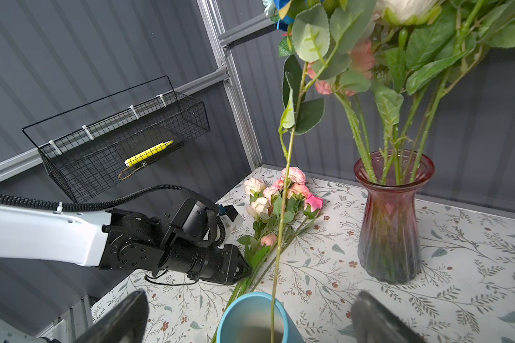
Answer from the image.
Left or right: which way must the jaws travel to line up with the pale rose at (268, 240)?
right
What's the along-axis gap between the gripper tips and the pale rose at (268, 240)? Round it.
0.35 m
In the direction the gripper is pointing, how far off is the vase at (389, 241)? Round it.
0.20 m
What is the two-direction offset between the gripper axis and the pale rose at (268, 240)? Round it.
0.04 m to the right / 0.27 m down
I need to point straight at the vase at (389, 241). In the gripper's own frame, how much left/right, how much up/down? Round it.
0.22 m to the right / 0.14 m down
